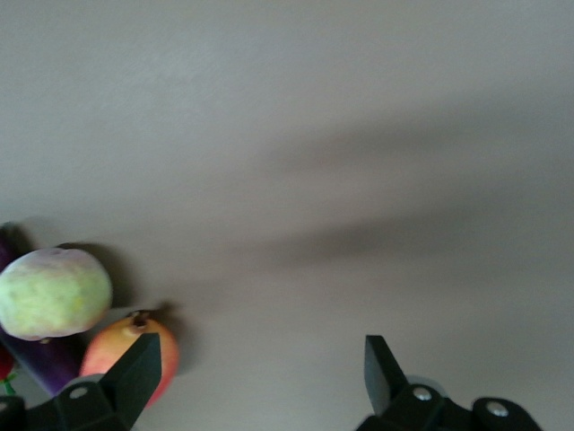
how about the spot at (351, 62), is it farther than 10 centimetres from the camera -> Yep.
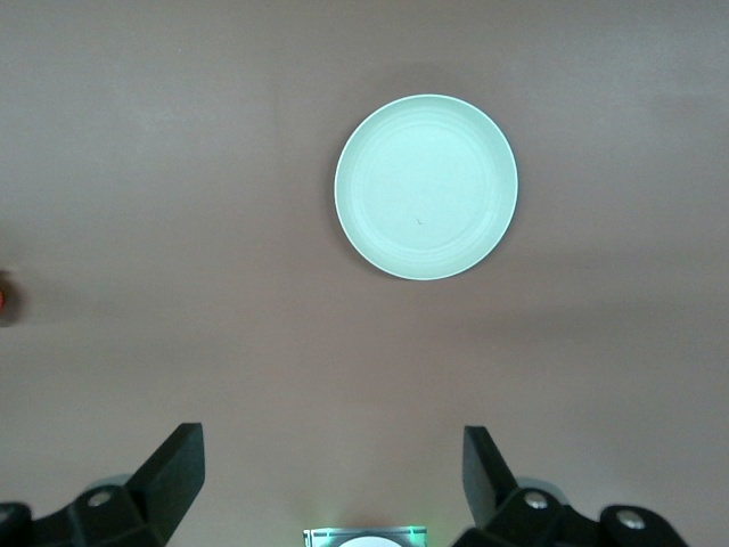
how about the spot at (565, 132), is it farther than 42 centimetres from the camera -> Yep.
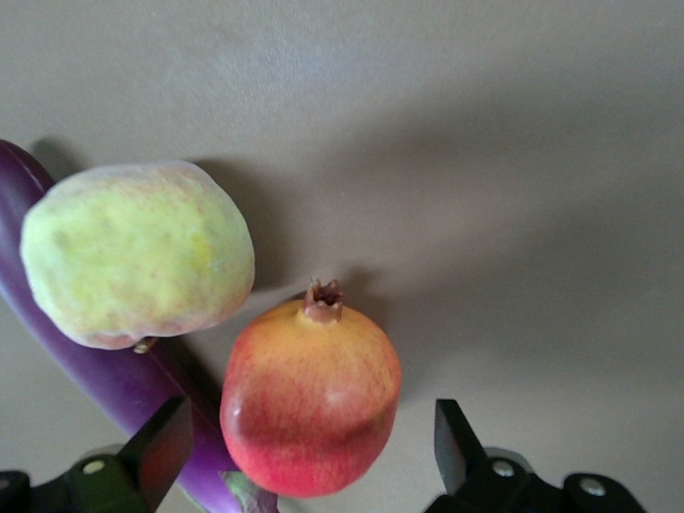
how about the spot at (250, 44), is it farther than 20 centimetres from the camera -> Nope.
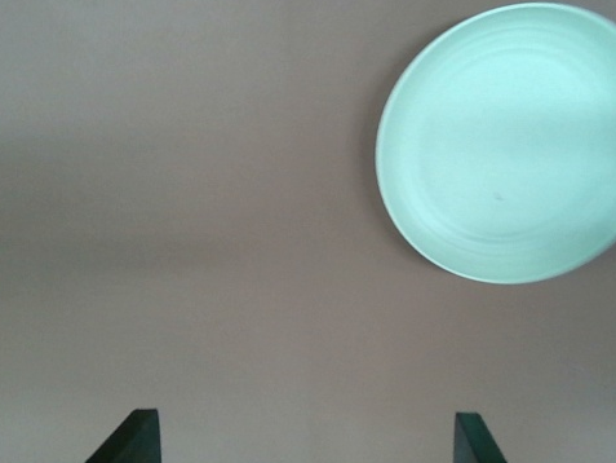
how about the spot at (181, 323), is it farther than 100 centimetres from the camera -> Nope.
